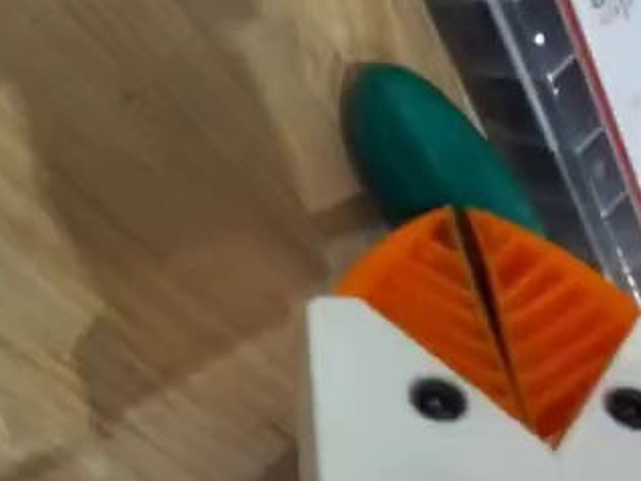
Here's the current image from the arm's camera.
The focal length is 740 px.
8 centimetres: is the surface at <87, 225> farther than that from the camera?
Yes.
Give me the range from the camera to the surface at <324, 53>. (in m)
0.199 metres.
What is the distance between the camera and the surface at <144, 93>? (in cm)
17.3 centimetres.
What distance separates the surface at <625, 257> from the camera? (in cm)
23.7 centimetres.
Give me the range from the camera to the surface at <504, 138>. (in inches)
9.0 inches.
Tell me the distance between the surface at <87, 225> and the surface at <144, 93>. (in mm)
34 millimetres.
